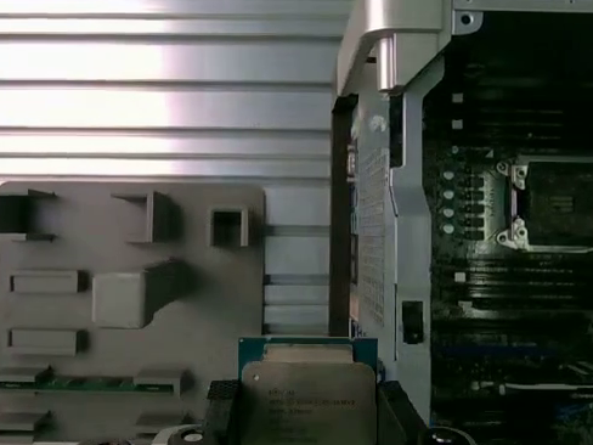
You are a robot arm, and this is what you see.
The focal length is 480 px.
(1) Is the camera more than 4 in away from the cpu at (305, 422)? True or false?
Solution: True.
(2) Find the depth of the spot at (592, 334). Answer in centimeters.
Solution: 38.1 cm.
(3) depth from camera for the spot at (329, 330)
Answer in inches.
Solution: 15.0 in.
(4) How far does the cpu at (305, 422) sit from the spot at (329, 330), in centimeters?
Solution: 23.1 cm.
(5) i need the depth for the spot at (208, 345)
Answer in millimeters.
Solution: 385 mm.
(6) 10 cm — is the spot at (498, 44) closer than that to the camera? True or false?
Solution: False.
